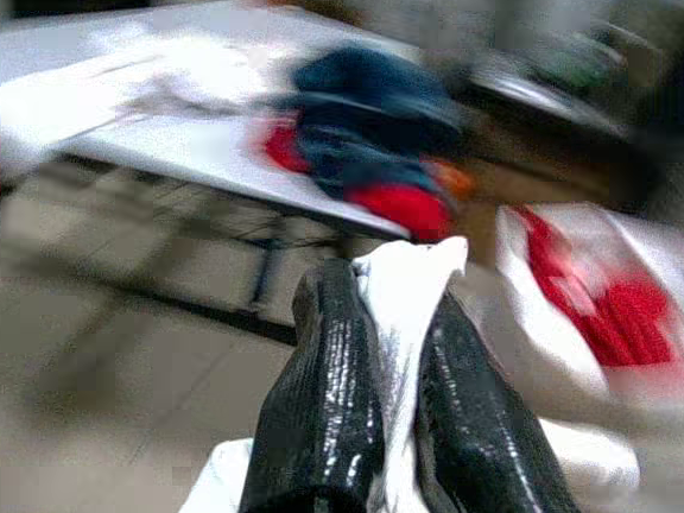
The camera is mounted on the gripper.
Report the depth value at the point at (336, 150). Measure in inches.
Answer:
22.4 in
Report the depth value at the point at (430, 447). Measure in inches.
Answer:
2.4 in
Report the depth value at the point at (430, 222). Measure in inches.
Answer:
22.2 in
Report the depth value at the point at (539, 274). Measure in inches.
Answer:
21.4 in
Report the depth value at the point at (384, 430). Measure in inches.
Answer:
2.4 in
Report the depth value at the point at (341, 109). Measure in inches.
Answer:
22.9 in
